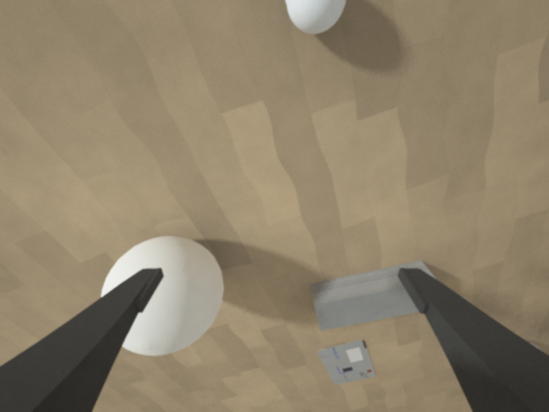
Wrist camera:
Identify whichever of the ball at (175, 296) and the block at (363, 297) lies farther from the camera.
block
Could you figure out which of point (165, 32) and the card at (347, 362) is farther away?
card at (347, 362)
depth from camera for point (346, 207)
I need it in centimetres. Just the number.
18.4
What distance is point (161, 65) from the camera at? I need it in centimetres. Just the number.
13.3
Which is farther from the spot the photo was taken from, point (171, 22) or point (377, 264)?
point (377, 264)
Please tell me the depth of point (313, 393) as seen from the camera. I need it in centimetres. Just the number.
33.1
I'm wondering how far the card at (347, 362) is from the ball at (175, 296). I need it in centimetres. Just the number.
25.2
